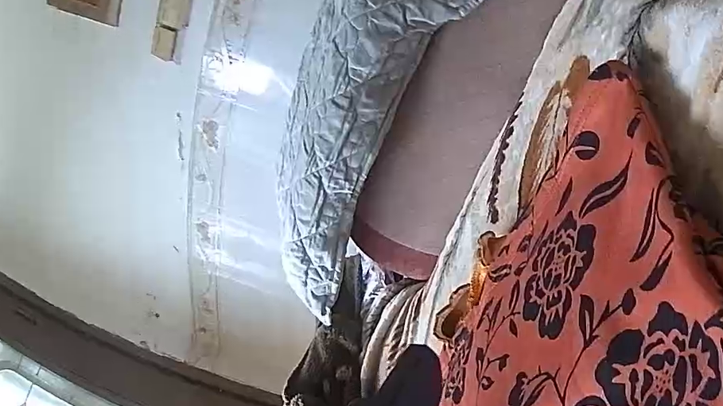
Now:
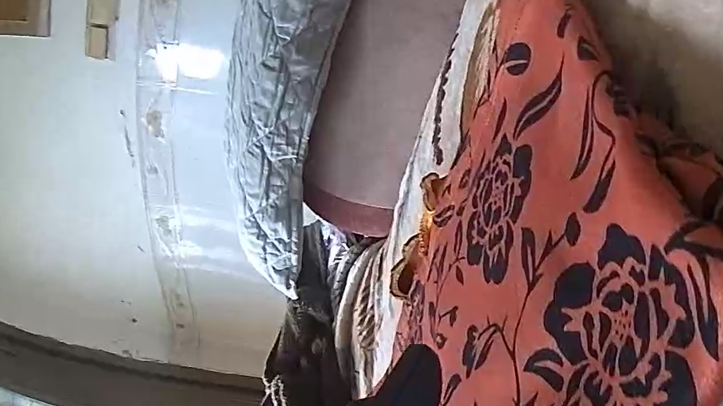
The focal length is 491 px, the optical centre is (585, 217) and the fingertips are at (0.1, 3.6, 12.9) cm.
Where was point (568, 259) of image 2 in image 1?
[622, 325]
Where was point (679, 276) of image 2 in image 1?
[713, 346]
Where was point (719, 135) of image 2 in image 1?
out of view
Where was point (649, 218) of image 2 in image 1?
[694, 301]
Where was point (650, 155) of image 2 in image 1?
[700, 253]
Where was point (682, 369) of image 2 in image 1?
out of view
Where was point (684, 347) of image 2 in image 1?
[711, 399]
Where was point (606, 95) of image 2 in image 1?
[668, 198]
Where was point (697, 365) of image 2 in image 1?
out of view
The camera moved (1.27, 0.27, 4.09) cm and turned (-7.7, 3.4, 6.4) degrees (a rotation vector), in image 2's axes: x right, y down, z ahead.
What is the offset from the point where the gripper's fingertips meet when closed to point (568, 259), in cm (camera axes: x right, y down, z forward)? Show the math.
Same point in image 1: (622, 325)
Lens distortion: small
With the camera's turn undone = (622, 325) rotated by (7.7, -3.4, -6.4) degrees = (600, 254)
Shift in x = 600 - 568 = 32 px
Pixels from centre = 600 - 585 = 15 px
Depth = (focal length · move right - pixels from centre · move ahead) / shift = (491 · 1.27 - 15 · 4.09) / 32 = (623.57 - 61.35) / 32 = 562.22 / 32 = 17.6 cm
Right of the camera = (x - centre x) · depth / focal length = (568 - 585) · 17.6 / 491 = -0.6 cm
Down from the camera = (y - centre y) · depth / focal length = (259 - 217) · 17.6 / 491 = 1.5 cm
From the fingertips = (right, down, depth) - fingertips = (-0.6, 1.5, 17.6) - (0.1, 3.6, 12.9) = (-0.7, -2.1, 4.7) cm
Between the fingers? no
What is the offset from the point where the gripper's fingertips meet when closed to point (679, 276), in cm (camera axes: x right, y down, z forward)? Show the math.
Same point in image 1: (713, 346)
Lens distortion: too large to triangulate
Depth by eye ≈ 11.5 cm
Right of the camera = (x - centre x) · depth / focal length = (679 - 585) · 11.5 / 491 = 2.2 cm
Down from the camera = (y - centre y) · depth / focal length = (276 - 217) · 11.5 / 491 = 1.4 cm
From the fingertips = (right, down, depth) - fingertips = (2.2, 1.4, 11.5) - (0.1, 3.6, 12.9) = (2.1, -2.2, -1.4) cm
Between the fingers? no
